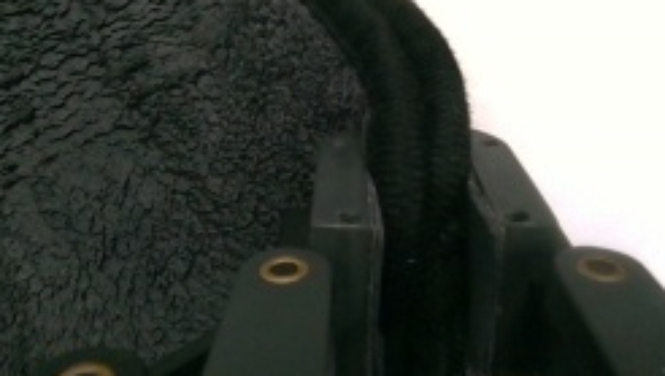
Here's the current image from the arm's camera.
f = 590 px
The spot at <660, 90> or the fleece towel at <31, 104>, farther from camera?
The spot at <660, 90> is further away.

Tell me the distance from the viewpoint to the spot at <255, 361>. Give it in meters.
Somewhere near 0.058 meters.

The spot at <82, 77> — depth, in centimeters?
11.7 centimeters.

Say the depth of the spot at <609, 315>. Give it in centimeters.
Depth: 6.2 centimeters.

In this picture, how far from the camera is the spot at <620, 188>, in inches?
It's 6.5 inches away.

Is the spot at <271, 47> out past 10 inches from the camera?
no

